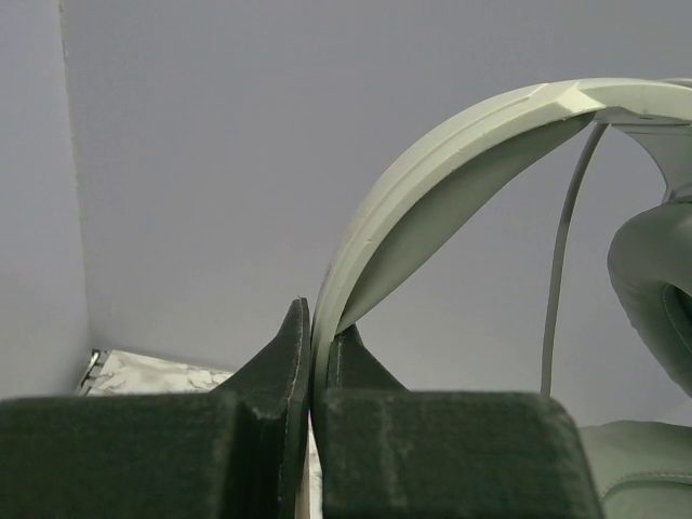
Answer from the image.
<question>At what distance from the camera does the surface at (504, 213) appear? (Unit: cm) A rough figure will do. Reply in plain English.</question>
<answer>Measured from the camera, the surface at (504, 213) is 62 cm away.</answer>
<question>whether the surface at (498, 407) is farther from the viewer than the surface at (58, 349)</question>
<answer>No.</answer>
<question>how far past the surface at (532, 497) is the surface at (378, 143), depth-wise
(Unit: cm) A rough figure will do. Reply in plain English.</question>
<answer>Seen from the camera, the surface at (378, 143) lies further off than the surface at (532, 497) by about 53 cm.</answer>
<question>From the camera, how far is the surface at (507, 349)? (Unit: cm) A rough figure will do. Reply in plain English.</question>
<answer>The depth of the surface at (507, 349) is 80 cm.</answer>
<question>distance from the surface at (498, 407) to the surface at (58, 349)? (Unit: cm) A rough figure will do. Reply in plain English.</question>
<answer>From the surface at (498, 407) to the surface at (58, 349) it is 78 cm.</answer>
